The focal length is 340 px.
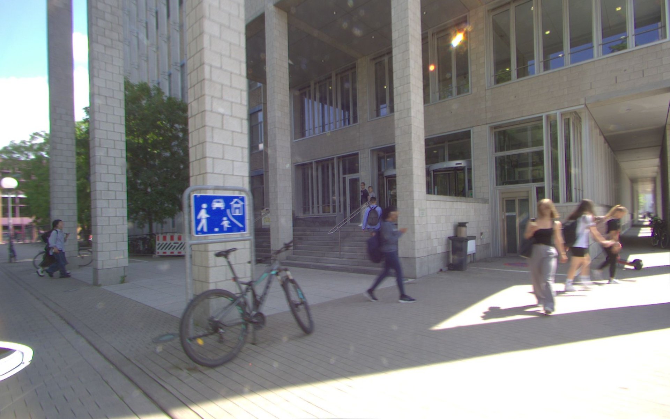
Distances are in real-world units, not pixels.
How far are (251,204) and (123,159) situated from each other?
6.43 metres

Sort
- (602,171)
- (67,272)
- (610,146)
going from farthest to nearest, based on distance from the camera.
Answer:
1. (610,146)
2. (602,171)
3. (67,272)

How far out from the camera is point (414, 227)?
8519 millimetres

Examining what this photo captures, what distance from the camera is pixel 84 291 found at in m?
7.59

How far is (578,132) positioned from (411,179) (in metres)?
8.16

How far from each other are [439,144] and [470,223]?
552 centimetres

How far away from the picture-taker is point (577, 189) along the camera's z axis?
38.8ft

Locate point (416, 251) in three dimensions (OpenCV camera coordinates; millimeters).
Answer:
(2010, 854, 8510)

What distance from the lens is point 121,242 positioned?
335 inches

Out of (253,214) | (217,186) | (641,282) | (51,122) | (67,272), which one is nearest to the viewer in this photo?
(253,214)

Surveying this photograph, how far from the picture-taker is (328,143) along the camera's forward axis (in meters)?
17.9

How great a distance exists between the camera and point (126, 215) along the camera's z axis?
8.65 metres

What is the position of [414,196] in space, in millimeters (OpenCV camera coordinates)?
(1953, -471, 8523)

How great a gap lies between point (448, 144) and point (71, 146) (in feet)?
47.6

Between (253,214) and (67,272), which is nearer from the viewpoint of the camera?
(253,214)

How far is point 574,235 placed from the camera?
6.18 m

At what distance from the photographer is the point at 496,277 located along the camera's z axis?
8.46 meters

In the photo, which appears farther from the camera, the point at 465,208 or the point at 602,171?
the point at 602,171

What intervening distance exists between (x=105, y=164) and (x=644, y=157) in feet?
92.3

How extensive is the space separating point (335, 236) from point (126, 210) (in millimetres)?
6640

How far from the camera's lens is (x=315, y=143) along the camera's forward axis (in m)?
18.5

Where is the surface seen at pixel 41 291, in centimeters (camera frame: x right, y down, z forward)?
(-677, 167, 788)

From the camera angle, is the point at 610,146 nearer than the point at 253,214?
No
